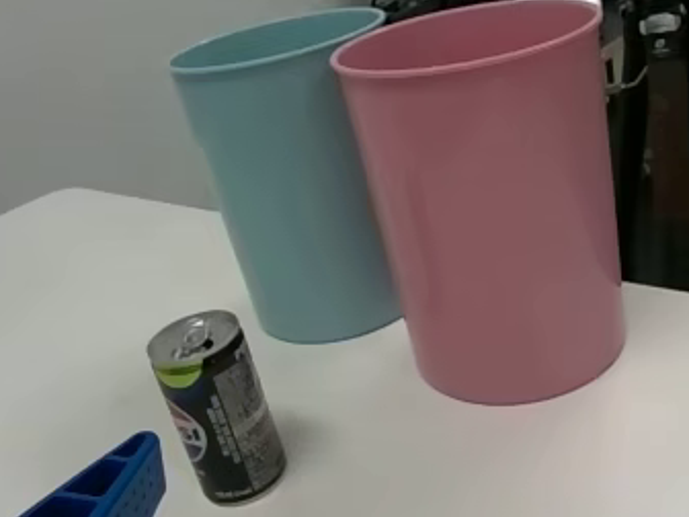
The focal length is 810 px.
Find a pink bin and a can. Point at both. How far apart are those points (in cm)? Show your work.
Pink bin: at (487, 165), depth: about 43.8 cm
Can: at (208, 374), depth: about 43.5 cm
Gap across the image: about 18.9 cm
Depth gap = 43.8 - 43.5 = 0.3 cm
Total distance = sqrt(gap across the image^2 + depth gap^2) = sqrt(18.9^2 + 0.3^2) = 18.9 cm
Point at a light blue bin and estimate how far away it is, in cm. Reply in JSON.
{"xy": [275, 134], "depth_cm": 54.5}
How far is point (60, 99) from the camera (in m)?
1.595
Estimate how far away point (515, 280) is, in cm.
47.0
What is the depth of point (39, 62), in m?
1.554
